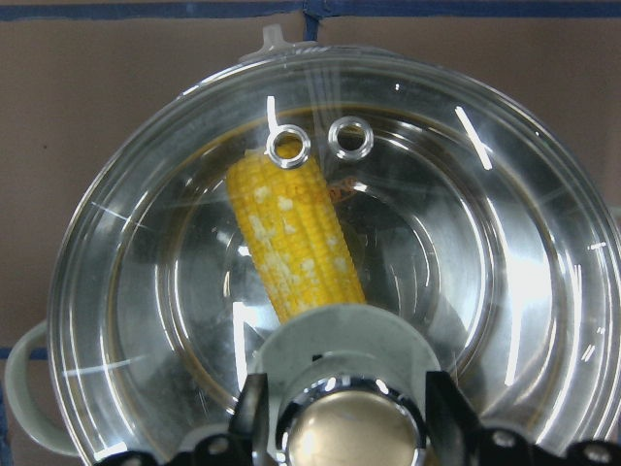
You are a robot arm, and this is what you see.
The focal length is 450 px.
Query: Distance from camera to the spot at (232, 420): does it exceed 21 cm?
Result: no
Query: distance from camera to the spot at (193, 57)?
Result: about 29.6 cm
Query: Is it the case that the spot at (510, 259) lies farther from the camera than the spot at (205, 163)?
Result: yes
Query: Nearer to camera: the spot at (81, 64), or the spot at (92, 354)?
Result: the spot at (92, 354)
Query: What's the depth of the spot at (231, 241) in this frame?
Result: about 26.8 cm
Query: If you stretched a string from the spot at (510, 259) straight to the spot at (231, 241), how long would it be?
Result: about 15.6 cm
